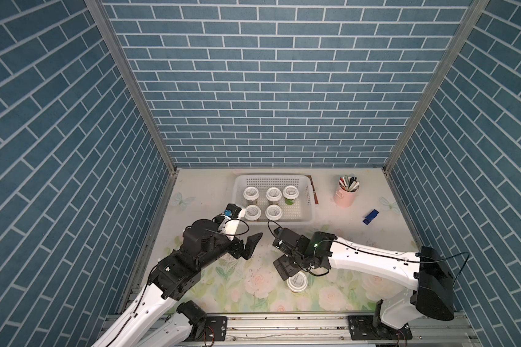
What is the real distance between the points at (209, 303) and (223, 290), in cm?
6.0
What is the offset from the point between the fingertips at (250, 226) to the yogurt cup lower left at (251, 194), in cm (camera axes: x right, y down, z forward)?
-2.8, -9.0, 33.0
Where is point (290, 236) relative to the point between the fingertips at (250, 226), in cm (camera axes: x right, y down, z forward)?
11.3, 1.2, -8.6
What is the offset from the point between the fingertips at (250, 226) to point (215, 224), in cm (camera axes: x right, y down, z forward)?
-6.6, -3.3, -16.6
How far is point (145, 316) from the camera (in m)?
0.436
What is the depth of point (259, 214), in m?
0.950
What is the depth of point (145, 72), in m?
0.878
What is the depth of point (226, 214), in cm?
56.3
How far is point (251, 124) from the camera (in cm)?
106.3
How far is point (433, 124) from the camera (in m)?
0.936
